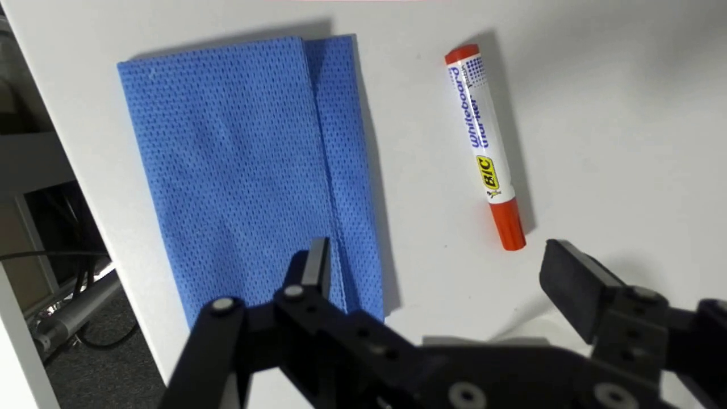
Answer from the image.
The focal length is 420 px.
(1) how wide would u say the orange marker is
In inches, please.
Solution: 0.7 inches wide.
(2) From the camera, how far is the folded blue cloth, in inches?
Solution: Looks like 10.0 inches.
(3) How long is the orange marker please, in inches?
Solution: I'd put the orange marker at 5.3 inches.
